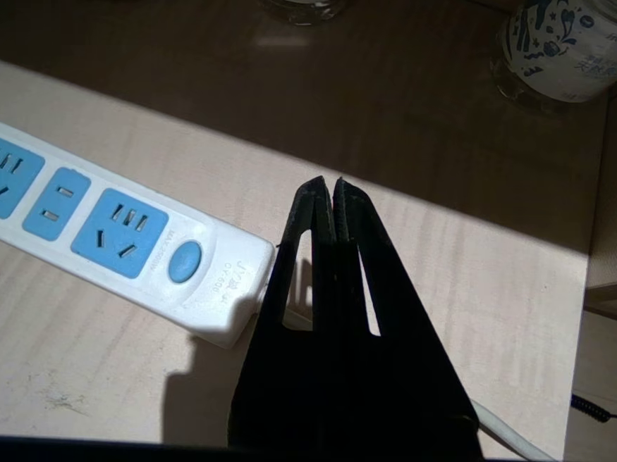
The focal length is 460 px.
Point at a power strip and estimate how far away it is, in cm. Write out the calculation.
Location: (175, 260)
Endpoints: (72, 272), (118, 175)
Apparent span = √((118 − 72)² + (272 − 175)²) = 107 px
True span ≈ 5.4 cm
Distance from the camera = focal length × true span ÷ apparent span = 460 × 5.4 ÷ 107 = 23.2 cm
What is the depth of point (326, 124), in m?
0.274
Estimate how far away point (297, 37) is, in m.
0.292
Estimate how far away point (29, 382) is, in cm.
21.9
